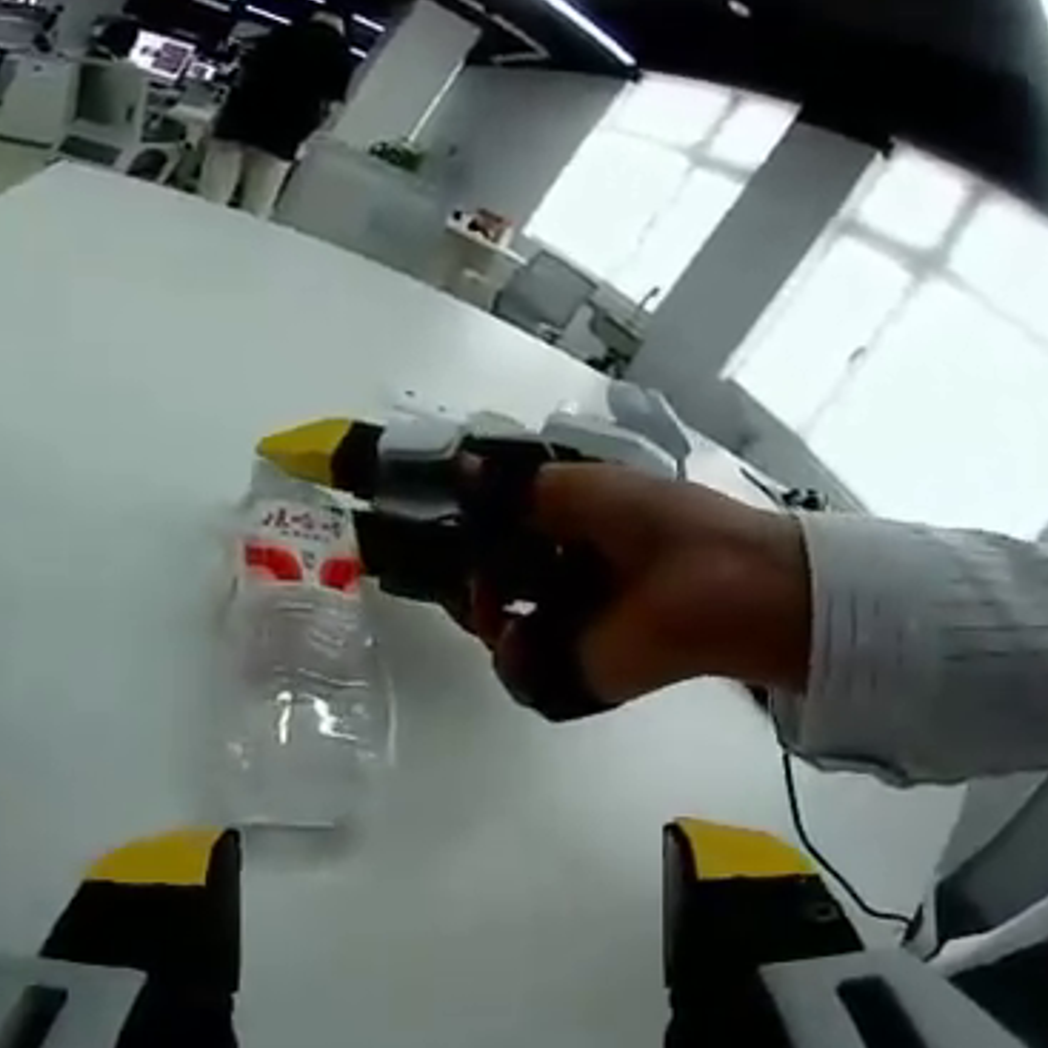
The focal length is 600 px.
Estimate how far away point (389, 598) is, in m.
0.31
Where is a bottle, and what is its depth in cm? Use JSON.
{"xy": [309, 715], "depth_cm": 18.6}
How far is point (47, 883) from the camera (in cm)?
12.7
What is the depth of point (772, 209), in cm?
250.2
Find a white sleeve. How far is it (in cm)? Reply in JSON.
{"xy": [932, 609], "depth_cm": 14.2}
